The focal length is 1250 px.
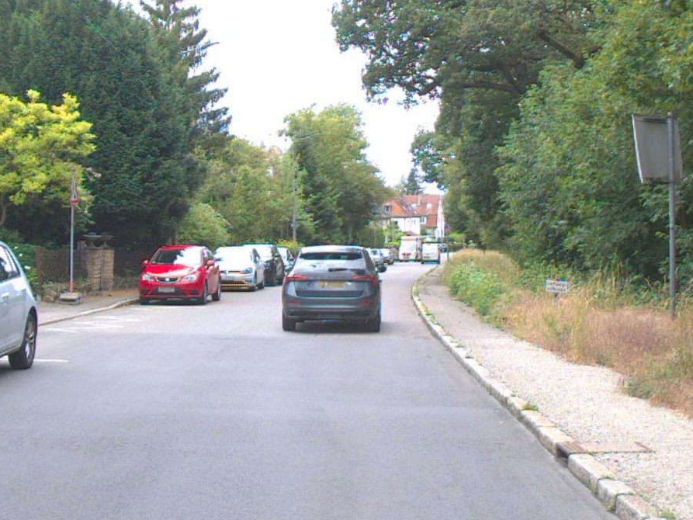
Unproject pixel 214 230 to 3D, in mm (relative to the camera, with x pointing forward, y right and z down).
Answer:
(51251, -5414, -1140)

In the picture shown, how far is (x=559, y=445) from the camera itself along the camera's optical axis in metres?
9.34

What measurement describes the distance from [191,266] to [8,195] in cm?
481

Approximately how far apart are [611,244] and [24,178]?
13.3 m

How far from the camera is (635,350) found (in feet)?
49.0

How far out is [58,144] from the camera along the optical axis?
95.3 feet

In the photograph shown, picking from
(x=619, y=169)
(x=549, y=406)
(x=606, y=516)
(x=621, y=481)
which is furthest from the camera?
(x=619, y=169)

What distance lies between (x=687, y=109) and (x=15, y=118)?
15.5m

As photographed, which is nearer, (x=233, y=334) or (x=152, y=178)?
(x=233, y=334)

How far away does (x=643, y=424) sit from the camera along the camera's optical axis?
9998mm

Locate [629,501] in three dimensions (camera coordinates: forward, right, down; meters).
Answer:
(7.32, 1.63, 1.32)

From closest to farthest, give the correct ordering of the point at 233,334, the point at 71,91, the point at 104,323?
the point at 233,334 → the point at 104,323 → the point at 71,91

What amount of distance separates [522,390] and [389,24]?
42.1 meters

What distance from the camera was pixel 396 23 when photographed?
5099 centimetres

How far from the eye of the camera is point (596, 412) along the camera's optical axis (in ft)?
35.4

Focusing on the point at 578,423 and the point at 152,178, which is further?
the point at 152,178

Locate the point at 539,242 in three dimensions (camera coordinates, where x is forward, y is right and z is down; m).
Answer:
(39.80, 6.10, -0.53)

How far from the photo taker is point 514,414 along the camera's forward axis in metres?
11.3

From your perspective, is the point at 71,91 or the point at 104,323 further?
the point at 71,91

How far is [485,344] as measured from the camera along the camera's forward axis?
711 inches

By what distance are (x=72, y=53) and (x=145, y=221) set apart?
18.7ft

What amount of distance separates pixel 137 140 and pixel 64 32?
364cm

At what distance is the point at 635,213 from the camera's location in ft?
85.2
